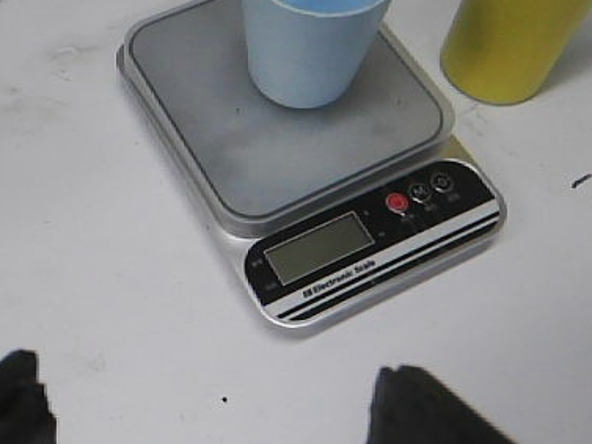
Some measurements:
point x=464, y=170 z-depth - 429 millimeters
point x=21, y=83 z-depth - 448 millimeters
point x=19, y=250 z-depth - 396 millimeters
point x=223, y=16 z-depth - 439 millimeters
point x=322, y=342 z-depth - 392 millimeters
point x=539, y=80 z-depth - 471 millimeters
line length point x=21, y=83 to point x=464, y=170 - 260 millimeters
